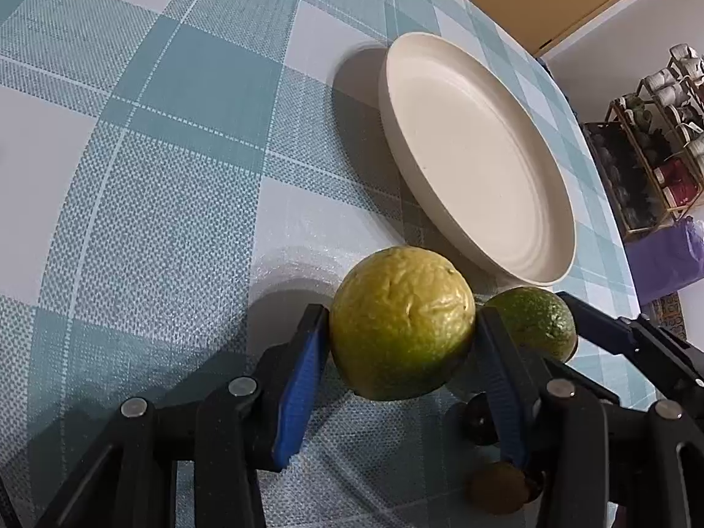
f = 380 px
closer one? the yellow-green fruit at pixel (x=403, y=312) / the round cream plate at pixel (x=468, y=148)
That's the yellow-green fruit.
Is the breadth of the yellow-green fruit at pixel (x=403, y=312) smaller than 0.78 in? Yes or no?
no
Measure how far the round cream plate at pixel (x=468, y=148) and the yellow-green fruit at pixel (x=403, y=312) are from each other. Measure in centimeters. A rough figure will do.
approx 18 cm
